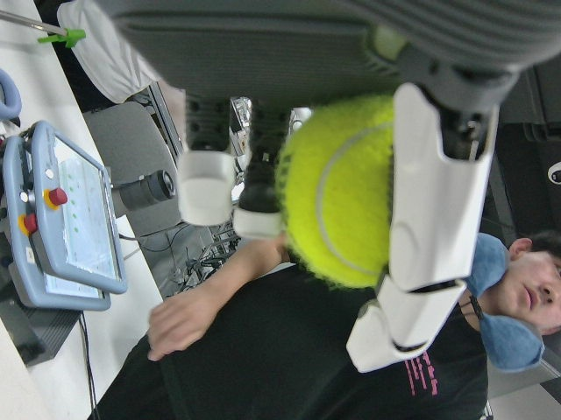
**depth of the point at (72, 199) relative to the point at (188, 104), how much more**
24.2 inches

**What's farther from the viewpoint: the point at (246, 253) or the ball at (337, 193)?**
the point at (246, 253)

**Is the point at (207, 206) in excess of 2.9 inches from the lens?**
yes

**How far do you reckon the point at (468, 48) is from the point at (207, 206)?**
3.7 inches

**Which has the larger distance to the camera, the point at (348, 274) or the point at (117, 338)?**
the point at (117, 338)

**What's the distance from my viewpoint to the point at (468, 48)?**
2.4 inches

